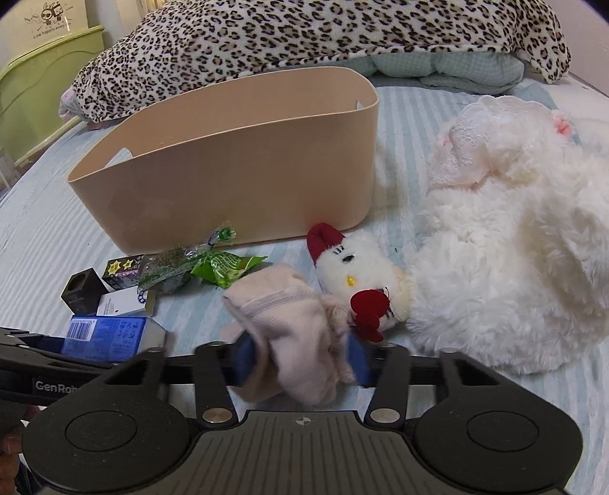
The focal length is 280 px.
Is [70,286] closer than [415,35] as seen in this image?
Yes

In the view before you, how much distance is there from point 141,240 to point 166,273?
6.5 centimetres

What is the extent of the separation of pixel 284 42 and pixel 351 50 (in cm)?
14.4

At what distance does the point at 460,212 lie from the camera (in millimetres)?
162

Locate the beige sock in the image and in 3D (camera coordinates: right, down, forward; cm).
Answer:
(289, 323), at (-0.6, 2.3, 11.4)

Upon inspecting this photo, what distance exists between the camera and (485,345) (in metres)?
0.13

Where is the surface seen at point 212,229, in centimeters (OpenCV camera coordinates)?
(-7.7, -3.2, 23.1)

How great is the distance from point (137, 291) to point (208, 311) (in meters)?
0.07

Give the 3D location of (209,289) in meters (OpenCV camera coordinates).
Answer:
(-0.078, 0.018, 0.226)

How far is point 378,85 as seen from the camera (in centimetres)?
52.9

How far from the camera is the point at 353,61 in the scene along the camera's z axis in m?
0.52

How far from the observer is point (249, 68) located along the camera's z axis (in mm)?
531

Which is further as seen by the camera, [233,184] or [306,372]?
[233,184]

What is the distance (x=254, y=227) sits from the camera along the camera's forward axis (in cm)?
23.3

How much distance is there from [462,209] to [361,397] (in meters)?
0.14

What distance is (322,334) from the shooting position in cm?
11.7

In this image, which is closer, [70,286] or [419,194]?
[70,286]

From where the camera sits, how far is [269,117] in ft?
1.09
